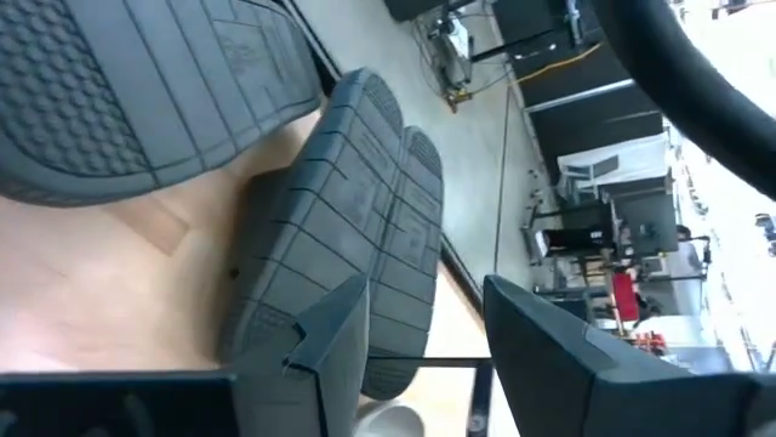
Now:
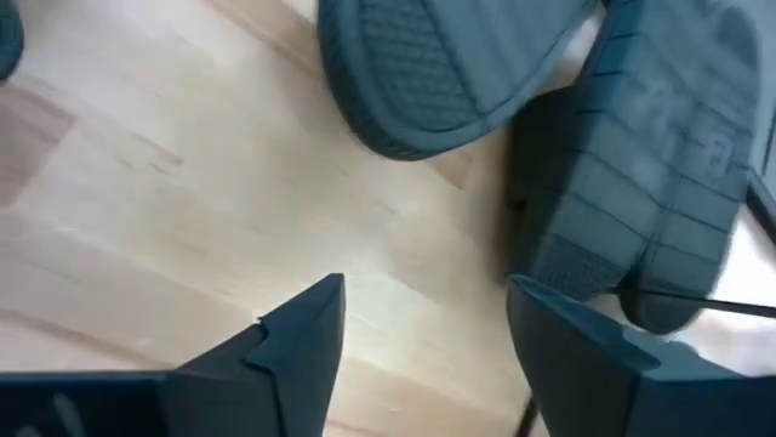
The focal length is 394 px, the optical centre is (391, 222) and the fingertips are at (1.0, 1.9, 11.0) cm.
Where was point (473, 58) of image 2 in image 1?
[146, 116]
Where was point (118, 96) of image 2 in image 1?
out of view
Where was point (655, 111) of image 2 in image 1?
[358, 197]
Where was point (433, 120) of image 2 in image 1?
[83, 163]
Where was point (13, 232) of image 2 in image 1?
out of view
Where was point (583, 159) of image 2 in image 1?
[289, 230]
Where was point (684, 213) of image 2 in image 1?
[391, 285]
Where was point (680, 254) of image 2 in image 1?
[391, 322]
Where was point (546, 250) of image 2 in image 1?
[249, 317]
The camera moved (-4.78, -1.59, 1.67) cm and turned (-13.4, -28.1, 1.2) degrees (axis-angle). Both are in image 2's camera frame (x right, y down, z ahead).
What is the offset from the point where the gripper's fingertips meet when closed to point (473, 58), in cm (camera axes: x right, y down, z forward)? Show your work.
Match in image 1: (146, 116)
Lens distortion: small
With the camera's turn undone = (146, 116) rotated by (13.4, 28.1, -1.2) degrees = (353, 37)
Parallax in x = 353 - 473 = -120 px
Pixels from centre = 353 - 391 = -38 px
Depth = (focal length * move right - pixels from centre * move ahead) / parallax = (394 * (-4.78) - (-38) * 1.67) / (-120) = (-1883.32 - (-63.46)) / (-120) = -1819.86 / (-120) = 15.2 cm
Right of the camera = (x - centre x) * depth / focal length = (473 - 391) * 15.2 / 394 = 3.2 cm
Down from the camera = (y - centre y) * depth / focal length = (58 - 222) * 15.2 / 394 = -6.3 cm
Offset = (right, down, depth) - fingertips = (3.2, -6.3, 15.2) - (1.0, 1.9, 11.0) = (2.2, -8.2, 4.2) cm
Would closing now pinch that exact spot? no
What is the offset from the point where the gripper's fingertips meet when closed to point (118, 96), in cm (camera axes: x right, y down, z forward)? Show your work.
Match in image 1: out of view, so can't triangulate
Depth ~ 14.9 cm
Right of the camera ~ -10.5 cm
Down from the camera ~ -4.8 cm
Offset = (right, down, depth) - fingertips = (-10.5, -4.8, 14.9) - (1.0, 1.9, 11.0) = (-11.5, -6.7, 3.9) cm
Would closing now pinch that exact spot? no
